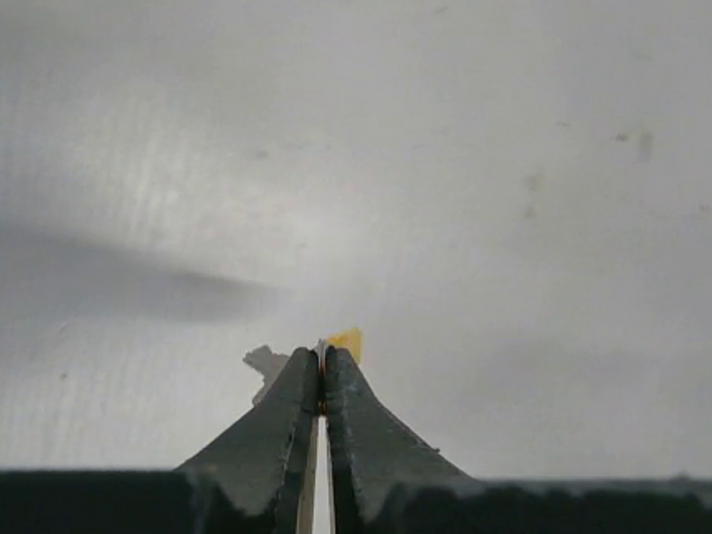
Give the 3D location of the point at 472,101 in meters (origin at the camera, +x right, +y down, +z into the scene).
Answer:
(0.046, -0.065, 0.260)

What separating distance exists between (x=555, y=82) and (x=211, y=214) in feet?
0.513

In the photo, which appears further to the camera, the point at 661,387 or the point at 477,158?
the point at 661,387

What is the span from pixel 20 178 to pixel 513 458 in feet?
0.784

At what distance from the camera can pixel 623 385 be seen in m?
0.331

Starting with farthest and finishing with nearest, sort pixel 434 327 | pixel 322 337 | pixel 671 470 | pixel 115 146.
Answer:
pixel 671 470, pixel 434 327, pixel 322 337, pixel 115 146

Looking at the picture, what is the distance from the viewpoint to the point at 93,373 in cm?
21.0

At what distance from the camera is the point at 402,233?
0.255 meters

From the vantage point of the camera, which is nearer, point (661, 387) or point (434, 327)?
point (434, 327)

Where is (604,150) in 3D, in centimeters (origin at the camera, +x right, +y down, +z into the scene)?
(11.1, -5.2, 29.7)

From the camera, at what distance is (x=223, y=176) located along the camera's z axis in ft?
0.718

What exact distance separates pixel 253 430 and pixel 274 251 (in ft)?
0.468

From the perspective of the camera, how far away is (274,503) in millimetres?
66

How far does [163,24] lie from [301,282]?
0.099m

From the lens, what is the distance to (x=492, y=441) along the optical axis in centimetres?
29.7

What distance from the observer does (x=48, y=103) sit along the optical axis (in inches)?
7.50

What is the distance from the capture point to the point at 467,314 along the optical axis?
10.91 inches

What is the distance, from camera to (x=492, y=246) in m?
0.277

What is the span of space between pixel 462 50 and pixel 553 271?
0.106 m

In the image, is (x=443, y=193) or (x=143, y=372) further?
(x=443, y=193)

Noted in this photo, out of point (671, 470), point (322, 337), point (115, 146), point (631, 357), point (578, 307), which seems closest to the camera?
point (115, 146)

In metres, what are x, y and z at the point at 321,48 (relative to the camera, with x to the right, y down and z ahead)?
(-0.012, -0.076, 0.227)

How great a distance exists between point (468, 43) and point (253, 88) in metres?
0.090
